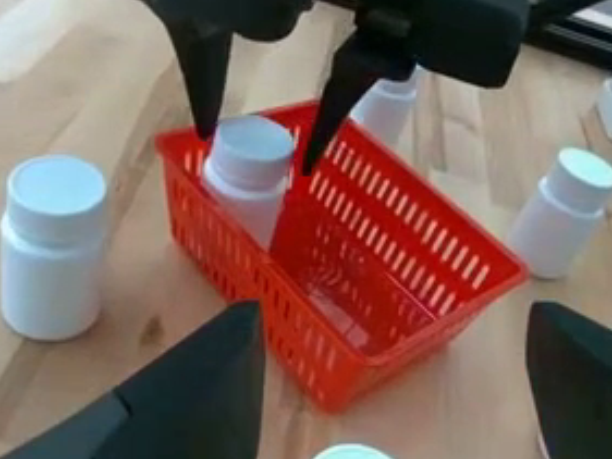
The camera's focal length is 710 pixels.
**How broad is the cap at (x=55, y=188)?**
It measures about 3.3 cm.

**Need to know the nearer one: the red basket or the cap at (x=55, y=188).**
That's the cap.

